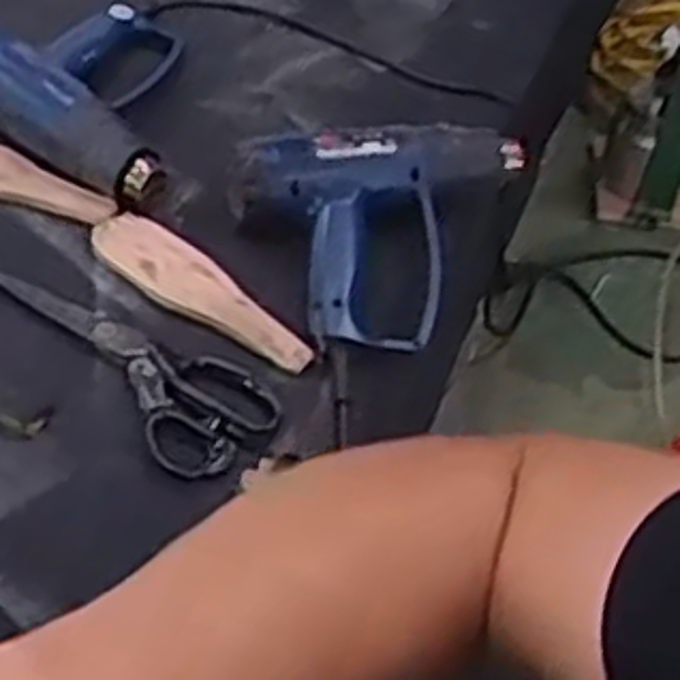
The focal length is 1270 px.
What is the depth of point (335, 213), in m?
0.928
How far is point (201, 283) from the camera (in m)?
0.929
